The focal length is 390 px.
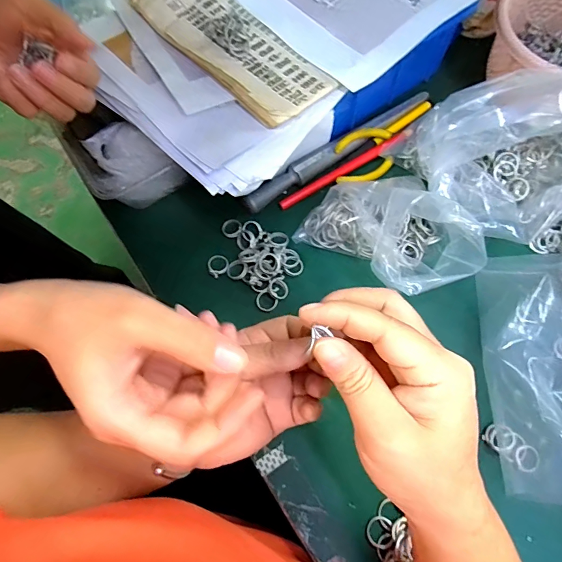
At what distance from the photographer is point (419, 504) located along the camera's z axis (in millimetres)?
182

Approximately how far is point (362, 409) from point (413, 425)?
2.4 cm

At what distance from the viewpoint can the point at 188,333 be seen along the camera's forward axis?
0.580 feet

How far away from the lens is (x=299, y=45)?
34.9 cm

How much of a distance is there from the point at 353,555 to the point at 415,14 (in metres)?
0.446

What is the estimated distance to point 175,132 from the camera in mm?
321

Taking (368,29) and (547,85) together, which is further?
(368,29)

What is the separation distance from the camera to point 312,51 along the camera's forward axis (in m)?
0.346

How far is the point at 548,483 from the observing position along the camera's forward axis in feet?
1.007

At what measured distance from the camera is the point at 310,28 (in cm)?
35.4

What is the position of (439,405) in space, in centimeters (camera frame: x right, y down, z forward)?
(7.2, 5.6, 17.8)

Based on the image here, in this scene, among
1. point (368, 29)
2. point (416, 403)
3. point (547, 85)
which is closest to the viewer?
point (416, 403)

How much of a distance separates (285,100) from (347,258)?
151 millimetres

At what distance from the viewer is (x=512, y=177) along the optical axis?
0.385m

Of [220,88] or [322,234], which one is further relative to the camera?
[322,234]

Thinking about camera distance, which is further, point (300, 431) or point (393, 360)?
point (300, 431)

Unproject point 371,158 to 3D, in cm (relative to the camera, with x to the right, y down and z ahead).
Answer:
(9.3, -12.6, 40.6)

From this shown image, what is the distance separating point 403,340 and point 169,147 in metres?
0.239

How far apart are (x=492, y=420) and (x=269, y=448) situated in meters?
0.186

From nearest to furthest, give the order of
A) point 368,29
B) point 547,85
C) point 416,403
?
point 416,403 → point 547,85 → point 368,29

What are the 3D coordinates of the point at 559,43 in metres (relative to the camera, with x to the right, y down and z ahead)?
(0.296, -0.253, 0.420)

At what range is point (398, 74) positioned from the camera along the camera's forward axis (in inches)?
15.89

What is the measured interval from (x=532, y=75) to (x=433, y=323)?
0.719ft
